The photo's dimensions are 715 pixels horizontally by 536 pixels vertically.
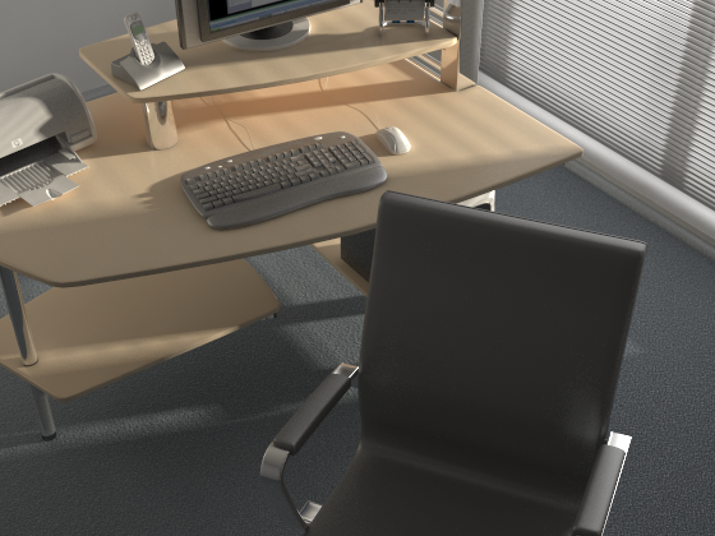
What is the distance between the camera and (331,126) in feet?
9.66

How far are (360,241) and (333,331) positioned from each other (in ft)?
0.96

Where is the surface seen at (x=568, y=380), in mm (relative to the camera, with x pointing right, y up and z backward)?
(384, -206, -2078)

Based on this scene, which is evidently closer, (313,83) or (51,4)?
(313,83)

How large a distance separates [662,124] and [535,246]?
1.95 metres

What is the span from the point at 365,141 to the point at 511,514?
108 cm

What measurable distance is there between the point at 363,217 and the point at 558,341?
70 centimetres

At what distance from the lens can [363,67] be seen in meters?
2.89

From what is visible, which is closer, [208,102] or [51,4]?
[208,102]

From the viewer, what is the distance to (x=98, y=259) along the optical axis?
2.50 metres

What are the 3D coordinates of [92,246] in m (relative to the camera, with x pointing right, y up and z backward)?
(-0.60, 0.05, -2.54)

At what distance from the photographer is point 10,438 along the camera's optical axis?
10.1 ft

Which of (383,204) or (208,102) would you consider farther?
(208,102)

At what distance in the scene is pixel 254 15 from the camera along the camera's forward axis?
290 cm

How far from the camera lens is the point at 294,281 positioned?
3621mm

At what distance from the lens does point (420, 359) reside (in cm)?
217

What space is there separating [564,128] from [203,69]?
180cm

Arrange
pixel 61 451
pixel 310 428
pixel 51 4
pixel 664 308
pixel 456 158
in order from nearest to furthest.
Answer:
pixel 310 428 < pixel 456 158 < pixel 61 451 < pixel 664 308 < pixel 51 4

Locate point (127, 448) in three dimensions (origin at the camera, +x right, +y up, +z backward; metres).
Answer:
(-0.63, -0.49, -3.04)

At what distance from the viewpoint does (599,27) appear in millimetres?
3888

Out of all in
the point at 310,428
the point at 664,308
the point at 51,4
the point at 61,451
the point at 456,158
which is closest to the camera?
the point at 310,428

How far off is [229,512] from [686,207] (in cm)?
191

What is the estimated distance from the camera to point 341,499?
7.28 feet
